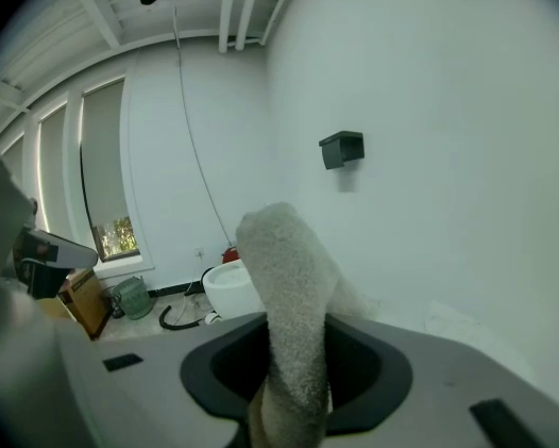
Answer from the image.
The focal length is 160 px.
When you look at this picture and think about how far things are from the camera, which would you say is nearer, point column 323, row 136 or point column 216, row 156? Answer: point column 323, row 136
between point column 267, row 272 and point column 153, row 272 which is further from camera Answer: point column 153, row 272
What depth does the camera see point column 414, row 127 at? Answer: 13.3 inches
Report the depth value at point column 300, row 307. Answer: 3.5 inches
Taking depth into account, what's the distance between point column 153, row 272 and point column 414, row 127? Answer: 87.3 inches
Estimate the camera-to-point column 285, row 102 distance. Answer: 44.0 inches
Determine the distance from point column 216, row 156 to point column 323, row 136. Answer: 43.9 inches
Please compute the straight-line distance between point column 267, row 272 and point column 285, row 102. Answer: 56.4 inches
